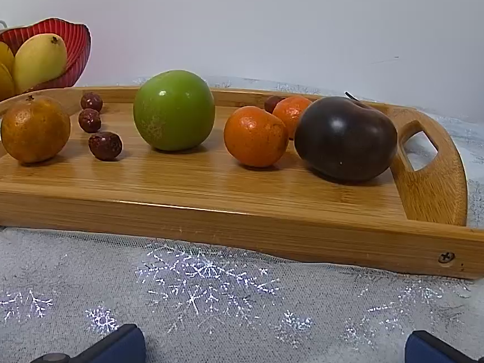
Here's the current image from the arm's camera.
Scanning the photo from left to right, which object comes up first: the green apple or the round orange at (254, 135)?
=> The green apple.
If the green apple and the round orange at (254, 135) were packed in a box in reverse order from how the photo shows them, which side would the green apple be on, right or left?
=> Right.
